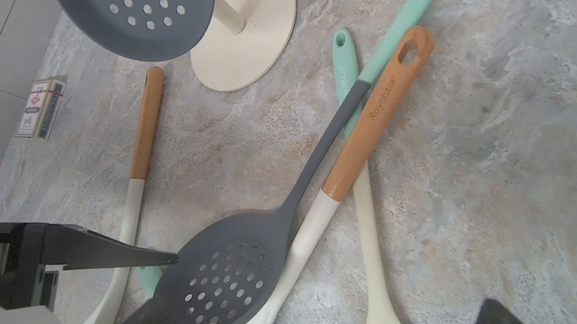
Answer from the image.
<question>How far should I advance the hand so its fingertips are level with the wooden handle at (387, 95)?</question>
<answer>14.7 centimetres ahead.</answer>
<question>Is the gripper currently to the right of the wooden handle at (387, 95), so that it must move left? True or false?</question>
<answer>False</answer>
